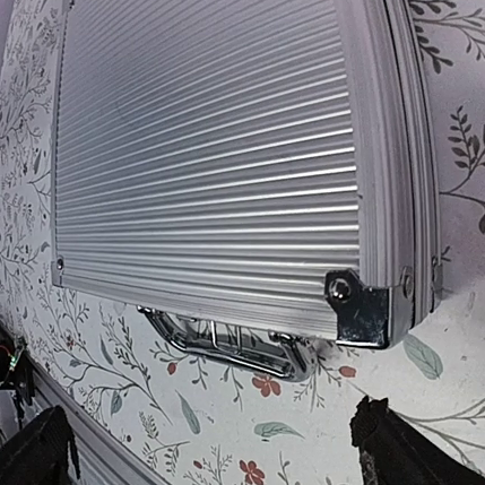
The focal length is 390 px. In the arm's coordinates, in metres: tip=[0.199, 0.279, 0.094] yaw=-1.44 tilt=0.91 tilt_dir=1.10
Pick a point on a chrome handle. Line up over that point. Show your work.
Chrome handle: at (289, 358)
Going straight down, the gripper lands at: (357, 353)
Error right in the image ≈ -0.026 m
Error up in the image ≈ -0.003 m
Image right, in the arm's axes = (cos(yaw), sin(yaw)) = (cos(-1.44), sin(-1.44)) = (0.130, -0.991)
Image up, in the arm's axes = (-sin(yaw), cos(yaw)) = (0.991, 0.130)
Move = error right × image right + error up × image up = -0.026 × (0.130, -0.991) + (-0.003) × (0.991, 0.130) = (-0.006, 0.025) m
Target = tip + move = (0.199, 0.279) + (-0.006, 0.025) = (0.193, 0.304) m
Distance to move = √((-0.006)² + 0.025²) = 0.026 m
Lined up to begin with (within 0.02 m)? 0.026 ≥ 0.02, so no
